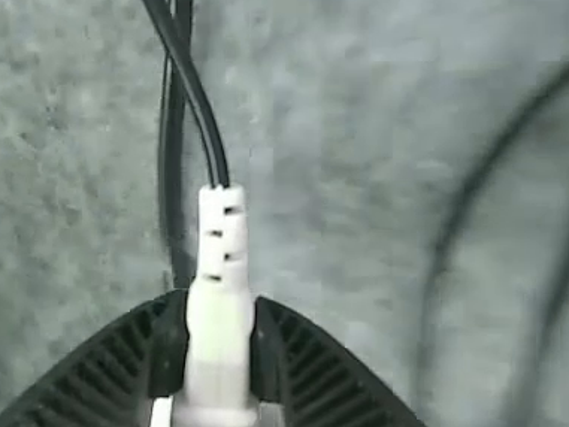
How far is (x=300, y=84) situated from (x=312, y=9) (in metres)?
0.02

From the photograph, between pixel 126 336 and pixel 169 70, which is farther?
pixel 169 70

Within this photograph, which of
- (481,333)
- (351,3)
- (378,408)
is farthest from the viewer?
(481,333)

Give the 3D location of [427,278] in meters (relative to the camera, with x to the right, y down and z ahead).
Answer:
(0.034, 0.015, 0.161)

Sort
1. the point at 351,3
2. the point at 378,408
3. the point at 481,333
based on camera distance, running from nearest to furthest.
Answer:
the point at 378,408 → the point at 351,3 → the point at 481,333

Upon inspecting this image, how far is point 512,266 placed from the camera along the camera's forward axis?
6.27 inches

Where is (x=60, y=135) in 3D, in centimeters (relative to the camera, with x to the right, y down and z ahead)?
(-5.2, -1.8, 15.4)

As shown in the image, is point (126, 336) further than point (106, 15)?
No

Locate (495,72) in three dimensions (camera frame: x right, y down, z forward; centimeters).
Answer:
(4.5, -3.0, 14.7)

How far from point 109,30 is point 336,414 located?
0.10 m

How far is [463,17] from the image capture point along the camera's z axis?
0.471 ft

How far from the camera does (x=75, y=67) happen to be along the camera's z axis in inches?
5.89

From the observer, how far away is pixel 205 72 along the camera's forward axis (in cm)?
14.9

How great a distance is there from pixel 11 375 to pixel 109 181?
0.06 m

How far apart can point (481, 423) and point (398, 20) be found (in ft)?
0.33

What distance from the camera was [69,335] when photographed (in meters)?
0.17

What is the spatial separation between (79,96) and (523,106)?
9.9cm

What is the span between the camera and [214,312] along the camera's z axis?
118 millimetres

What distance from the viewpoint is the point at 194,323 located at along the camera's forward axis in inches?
4.61

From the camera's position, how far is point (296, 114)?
151mm

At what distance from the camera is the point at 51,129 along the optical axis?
15.4 centimetres

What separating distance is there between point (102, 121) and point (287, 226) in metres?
0.05

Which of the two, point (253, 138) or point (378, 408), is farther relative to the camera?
point (253, 138)
